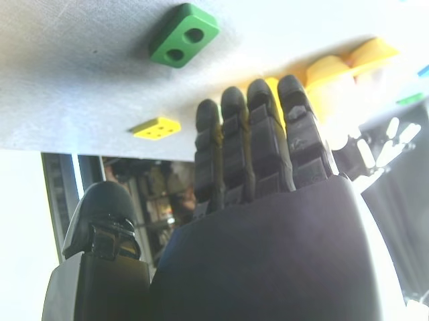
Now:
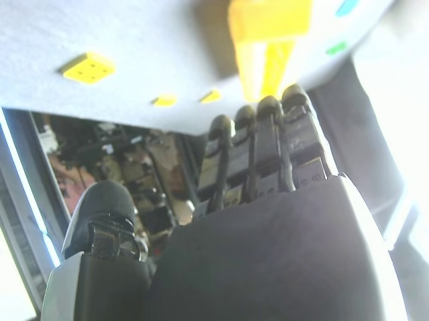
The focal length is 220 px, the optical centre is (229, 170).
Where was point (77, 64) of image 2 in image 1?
[148, 128]
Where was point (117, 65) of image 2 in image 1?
[182, 124]
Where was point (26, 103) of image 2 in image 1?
[96, 151]
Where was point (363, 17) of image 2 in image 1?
out of view
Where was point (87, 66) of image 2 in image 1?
[156, 128]
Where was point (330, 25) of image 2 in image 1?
[408, 82]
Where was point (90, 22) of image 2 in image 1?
[166, 98]
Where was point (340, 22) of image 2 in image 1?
[419, 79]
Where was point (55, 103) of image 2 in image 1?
[121, 150]
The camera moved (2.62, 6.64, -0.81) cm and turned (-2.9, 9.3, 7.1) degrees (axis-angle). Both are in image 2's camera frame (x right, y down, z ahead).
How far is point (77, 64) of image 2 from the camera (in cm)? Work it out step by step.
Match in image 1: (148, 128)
Lens distortion: small
With the camera's turn undone = (148, 128) rotated by (2.9, -9.3, -7.1) degrees = (97, 126)
Parallax in y = 126 − 64 = 62 px
Pixels from centre = 126 − 170 = -44 px
Depth = (focal length × move down − pixels from centre × move ahead) / parallax = (220 × 6.64 − (-44) × (-0.81)) / 62 = (1460.8 − 35.64) / 62 = 1425.16 / 62 = 23.0 cm
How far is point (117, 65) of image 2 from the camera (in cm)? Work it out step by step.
Match in image 1: (182, 124)
Lens distortion: small
With the camera's turn undone = (182, 124) rotated by (2.9, -9.3, -7.1) degrees = (136, 118)
Parallax in y = 118 − 65 = 53 px
Pixels from centre = 118 − 170 = -52 px
Depth = (focal length × move down − pixels from centre × move ahead) / parallax = (220 × 6.64 − (-52) × (-0.81)) / 53 = (1460.8 − 42.12) / 53 = 1418.68 / 53 = 26.8 cm
